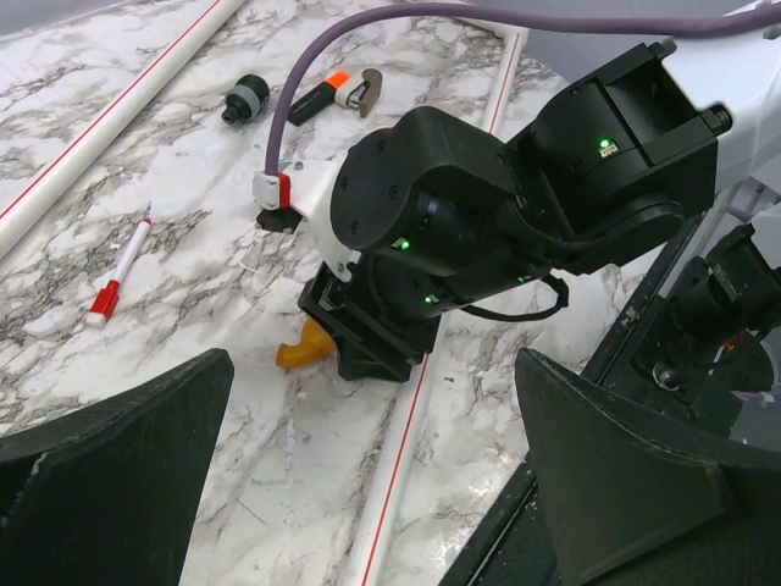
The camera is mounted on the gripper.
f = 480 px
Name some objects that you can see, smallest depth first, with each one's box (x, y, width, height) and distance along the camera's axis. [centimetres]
red and white marker: [85, 219, 66, 108]; 39.3 cm
black and gray bottle: [222, 74, 48, 51]; 51.7 cm
black and orange tool: [287, 71, 63, 55]; 56.7 cm
gray and brown clamp: [334, 68, 49, 49]; 57.8 cm

